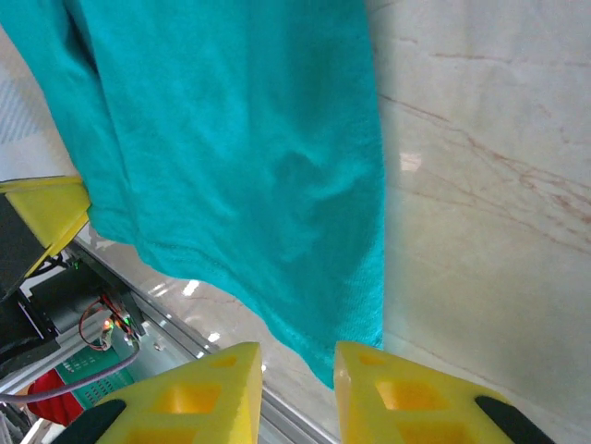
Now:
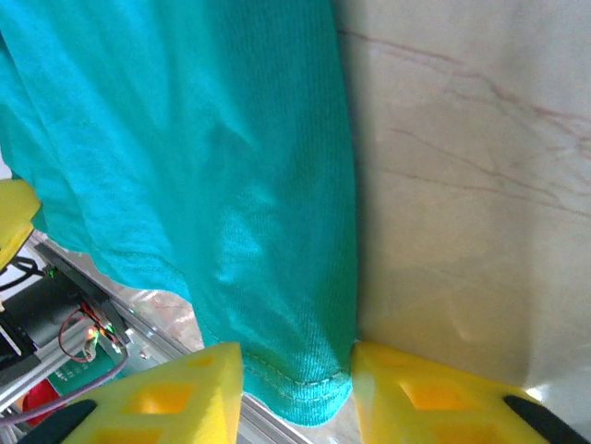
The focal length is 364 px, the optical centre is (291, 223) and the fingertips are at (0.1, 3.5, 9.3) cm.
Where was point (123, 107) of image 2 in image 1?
[193, 124]
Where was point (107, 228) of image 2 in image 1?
[157, 223]
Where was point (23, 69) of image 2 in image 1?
[109, 89]
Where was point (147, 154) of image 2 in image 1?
[207, 162]
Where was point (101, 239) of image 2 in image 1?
[149, 232]
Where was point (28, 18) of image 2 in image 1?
[122, 52]
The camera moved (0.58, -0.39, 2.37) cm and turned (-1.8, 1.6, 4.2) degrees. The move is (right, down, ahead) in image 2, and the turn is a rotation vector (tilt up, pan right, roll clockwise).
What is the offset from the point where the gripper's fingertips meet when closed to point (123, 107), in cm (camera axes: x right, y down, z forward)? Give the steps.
Match in image 1: (193, 124)
Lens distortion: small
With the camera's turn undone = (193, 124) rotated by (1.8, -1.6, -4.2) degrees = (174, 119)
Disparity in x = 174 - 123 = 51 px
Pixels from centre = 174 - 291 = -117 px
Depth = (focal length * move right - pixels from centre * move ahead) / disparity = (364 * 0.58 - (-117) * 2.37) / 51 = (211.12 - (-277.29)) / 51 = 488.41 / 51 = 9.6 cm
Right of the camera = (x - centre x) * depth / focal length = (123 - 291) * 9.6 / 364 = -4.4 cm
Down from the camera = (y - centre y) * depth / focal length = (107 - 223) * 9.6 / 364 = -3.1 cm
From the fingertips = (right, down, depth) - fingertips = (-4.4, -3.1, 9.6) - (0.1, 3.5, 9.3) = (-4.5, -6.6, 0.3) cm
Between the fingers? no
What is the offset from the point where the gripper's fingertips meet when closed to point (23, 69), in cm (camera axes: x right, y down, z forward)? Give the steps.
Match in image 1: (109, 89)
Lens distortion: small
With the camera's turn undone = (109, 89) rotated by (1.8, -1.6, -4.2) degrees = (84, 88)
Disparity in x = 84 - 23 = 61 px
Pixels from centre = 84 - 291 = -207 px
Depth = (focal length * move right - pixels from centre * move ahead) / disparity = (364 * 0.58 - (-207) * 2.37) / 61 = (211.12 - (-490.59)) / 61 = 701.71 / 61 = 11.5 cm
Right of the camera = (x - centre x) * depth / focal length = (23 - 291) * 11.5 / 364 = -8.5 cm
Down from the camera = (y - centre y) * depth / focal length = (69 - 223) * 11.5 / 364 = -4.9 cm
From the fingertips = (right, down, depth) - fingertips = (-8.5, -4.9, 11.5) - (0.1, 3.5, 9.3) = (-8.6, -8.4, 2.2) cm
Between the fingers? no
